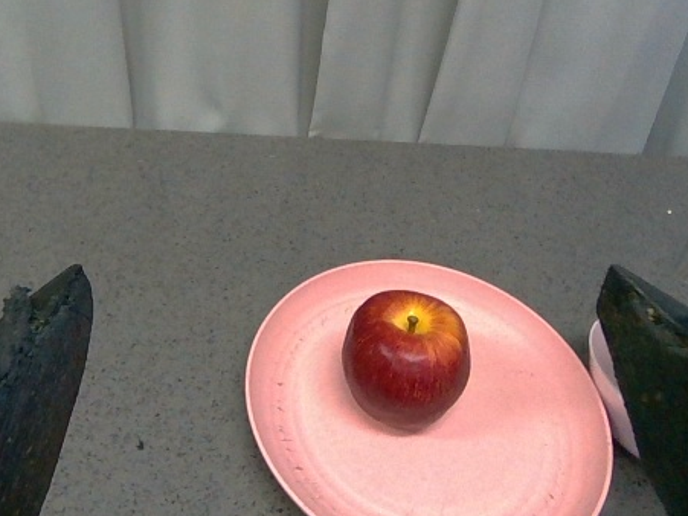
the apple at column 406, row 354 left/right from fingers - right by 61 mm
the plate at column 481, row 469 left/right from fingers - right by 111 mm
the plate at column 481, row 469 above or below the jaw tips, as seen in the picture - below
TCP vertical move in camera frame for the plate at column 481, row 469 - down
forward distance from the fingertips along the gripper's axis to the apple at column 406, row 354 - 172 mm
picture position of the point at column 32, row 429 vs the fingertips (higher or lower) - lower
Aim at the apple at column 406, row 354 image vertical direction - down
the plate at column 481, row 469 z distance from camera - 369 mm
